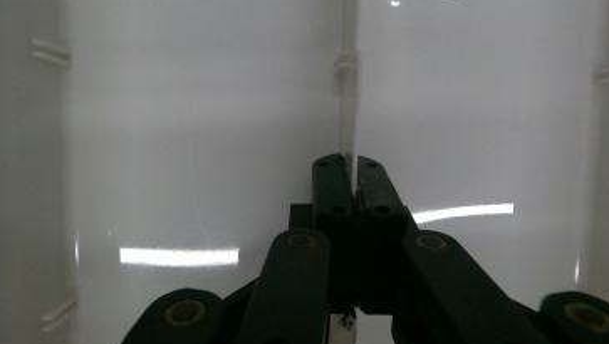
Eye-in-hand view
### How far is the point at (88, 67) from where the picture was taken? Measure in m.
0.142 metres

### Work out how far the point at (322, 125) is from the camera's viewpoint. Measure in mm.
150 millimetres

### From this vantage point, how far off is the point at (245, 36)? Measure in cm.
14.8 centimetres

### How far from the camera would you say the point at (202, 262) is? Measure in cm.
16.0 centimetres

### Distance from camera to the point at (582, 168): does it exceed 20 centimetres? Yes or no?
No

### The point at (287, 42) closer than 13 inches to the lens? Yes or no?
Yes

